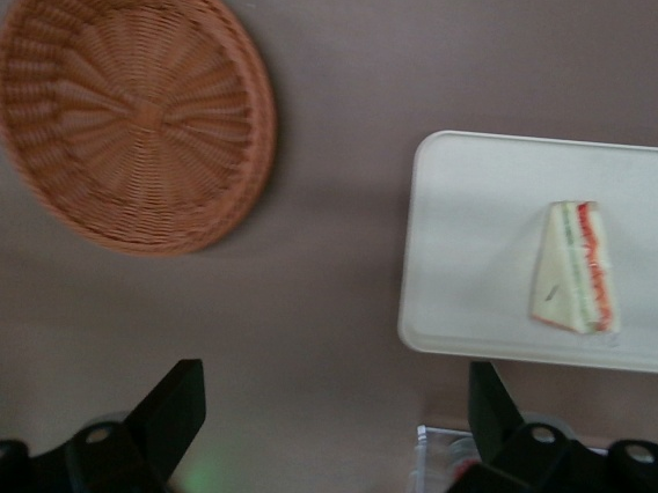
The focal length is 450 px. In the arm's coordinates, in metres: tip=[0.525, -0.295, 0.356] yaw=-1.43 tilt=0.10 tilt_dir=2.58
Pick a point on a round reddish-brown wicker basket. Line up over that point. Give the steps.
Round reddish-brown wicker basket: pixel (137, 111)
Spot straight below the gripper: (381, 192)
Offset right in the picture ≈ -0.264 m
Offset up in the picture ≈ 0.091 m
Picture right, in the arm's axes = (cos(yaw), sin(yaw)) = (cos(-1.43), sin(-1.43)) = (0.140, -0.990)
Picture up, in the arm's axes = (-sin(yaw), cos(yaw)) = (0.990, 0.140)
Move = offset right · picture right + offset up · picture up = -0.264 · (0.140, -0.990) + 0.091 · (0.990, 0.140) = (0.053, 0.274) m
Target = tip + move = (0.525, -0.295) + (0.053, 0.274) = (0.578, -0.021) m
Length of the move = √(0.053² + 0.274²) = 0.279 m
Lined up already (within 0.02 m)? 0.279 ≥ 0.02, so no
